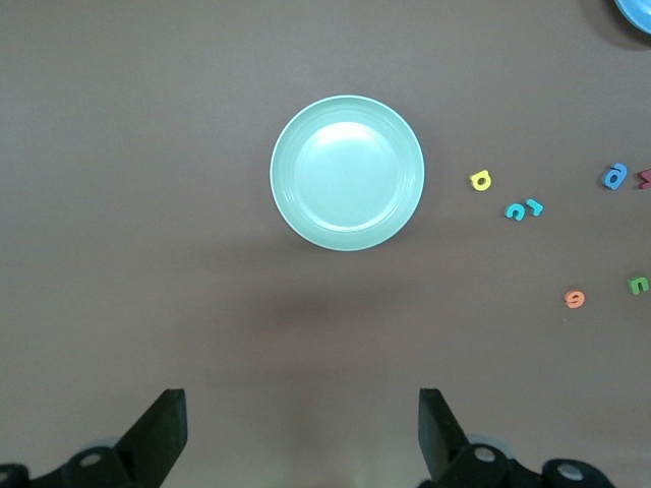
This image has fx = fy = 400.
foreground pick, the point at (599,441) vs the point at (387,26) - The point at (387,26).
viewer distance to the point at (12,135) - 50.8 centimetres.
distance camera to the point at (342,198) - 53.0 centimetres.
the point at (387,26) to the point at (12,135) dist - 50.1 centimetres.
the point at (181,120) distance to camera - 50.9 centimetres.
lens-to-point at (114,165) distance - 52.0 centimetres.
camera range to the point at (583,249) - 56.3 centimetres.
